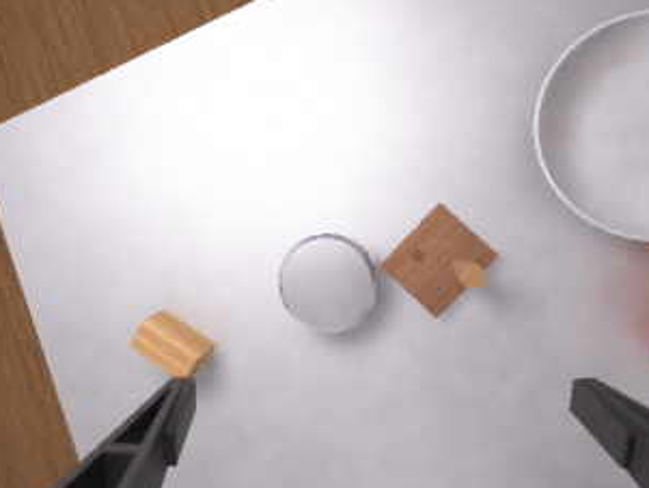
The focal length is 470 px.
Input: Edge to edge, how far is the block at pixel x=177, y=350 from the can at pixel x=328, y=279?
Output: ~9 centimeters
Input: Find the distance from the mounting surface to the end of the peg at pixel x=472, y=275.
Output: ~5 centimeters
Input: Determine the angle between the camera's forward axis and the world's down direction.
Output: ~8 degrees
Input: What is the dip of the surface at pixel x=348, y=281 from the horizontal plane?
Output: ~0 degrees
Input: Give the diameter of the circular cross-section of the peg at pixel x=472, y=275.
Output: ~2 centimeters
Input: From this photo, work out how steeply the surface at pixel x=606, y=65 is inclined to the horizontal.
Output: ~37 degrees
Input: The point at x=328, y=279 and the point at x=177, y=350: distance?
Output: ~15 centimeters
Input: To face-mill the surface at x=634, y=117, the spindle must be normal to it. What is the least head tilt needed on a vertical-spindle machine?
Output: ~0 degrees
